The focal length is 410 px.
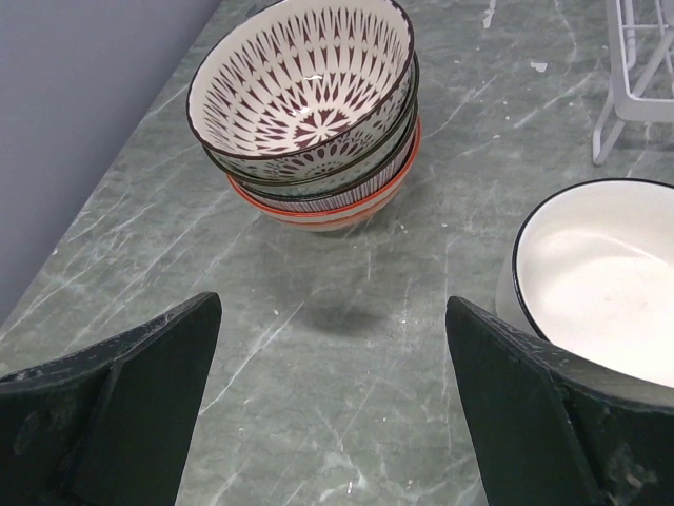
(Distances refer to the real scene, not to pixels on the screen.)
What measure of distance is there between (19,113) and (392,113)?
0.932 feet

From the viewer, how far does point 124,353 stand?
0.091 metres

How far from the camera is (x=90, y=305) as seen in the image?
0.278 metres

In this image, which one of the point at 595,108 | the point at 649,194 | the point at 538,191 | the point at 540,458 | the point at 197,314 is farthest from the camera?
the point at 595,108

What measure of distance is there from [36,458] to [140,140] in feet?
1.110

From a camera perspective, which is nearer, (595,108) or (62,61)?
(595,108)

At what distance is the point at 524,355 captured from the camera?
9.0cm

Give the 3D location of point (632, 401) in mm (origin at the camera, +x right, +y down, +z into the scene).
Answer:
(45, 22, 63)

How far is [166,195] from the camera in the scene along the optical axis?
1.036 feet

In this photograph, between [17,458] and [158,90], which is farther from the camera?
[158,90]

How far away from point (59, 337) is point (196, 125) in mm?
179

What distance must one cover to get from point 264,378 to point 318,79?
0.177 meters

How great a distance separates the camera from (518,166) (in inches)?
10.93

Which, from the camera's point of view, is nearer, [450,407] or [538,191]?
[450,407]

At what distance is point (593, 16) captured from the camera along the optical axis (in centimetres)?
33.9

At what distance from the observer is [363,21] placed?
21.4 cm

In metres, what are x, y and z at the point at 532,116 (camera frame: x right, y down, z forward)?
(0.142, -0.101, 0.297)

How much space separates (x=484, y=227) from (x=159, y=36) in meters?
0.373

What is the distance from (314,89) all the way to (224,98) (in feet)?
0.175

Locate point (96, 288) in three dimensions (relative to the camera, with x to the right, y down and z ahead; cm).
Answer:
(-16.6, 2.3, 28.4)

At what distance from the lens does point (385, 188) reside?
0.213 m

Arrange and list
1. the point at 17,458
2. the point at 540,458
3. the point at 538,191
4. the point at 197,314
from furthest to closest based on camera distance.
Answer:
the point at 538,191 → the point at 197,314 → the point at 540,458 → the point at 17,458

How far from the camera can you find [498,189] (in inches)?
10.68
